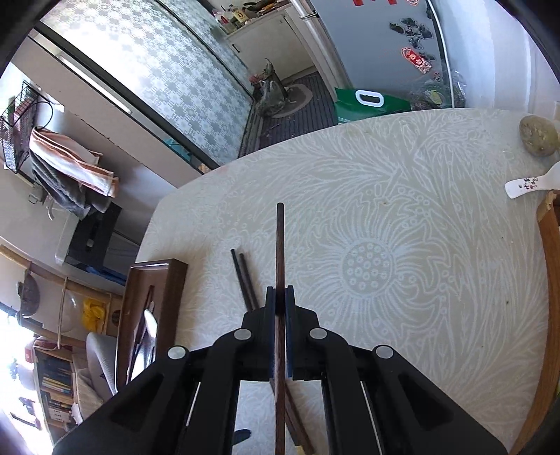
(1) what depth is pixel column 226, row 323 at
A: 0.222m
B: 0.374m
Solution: A
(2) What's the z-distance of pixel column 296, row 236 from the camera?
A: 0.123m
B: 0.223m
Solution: B
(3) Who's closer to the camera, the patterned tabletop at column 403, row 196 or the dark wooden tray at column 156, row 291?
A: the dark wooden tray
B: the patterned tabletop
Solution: B
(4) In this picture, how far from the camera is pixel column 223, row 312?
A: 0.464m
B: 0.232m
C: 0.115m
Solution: B
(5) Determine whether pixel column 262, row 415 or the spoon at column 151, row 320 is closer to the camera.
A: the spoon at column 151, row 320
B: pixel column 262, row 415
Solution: B
